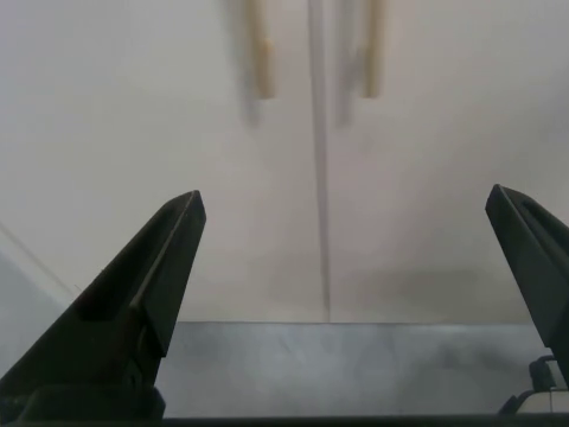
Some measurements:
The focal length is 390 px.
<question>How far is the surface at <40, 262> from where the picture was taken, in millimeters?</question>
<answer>Roughly 584 mm.</answer>
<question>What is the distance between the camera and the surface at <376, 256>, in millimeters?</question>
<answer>Roughly 522 mm.</answer>
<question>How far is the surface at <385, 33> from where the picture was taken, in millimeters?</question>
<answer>Roughly 284 mm.</answer>
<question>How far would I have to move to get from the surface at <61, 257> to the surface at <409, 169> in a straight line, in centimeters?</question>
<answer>Roughly 49.3 cm.</answer>
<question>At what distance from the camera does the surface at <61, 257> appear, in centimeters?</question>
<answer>Roughly 57.2 cm.</answer>
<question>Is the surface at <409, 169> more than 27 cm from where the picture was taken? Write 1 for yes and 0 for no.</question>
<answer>1</answer>
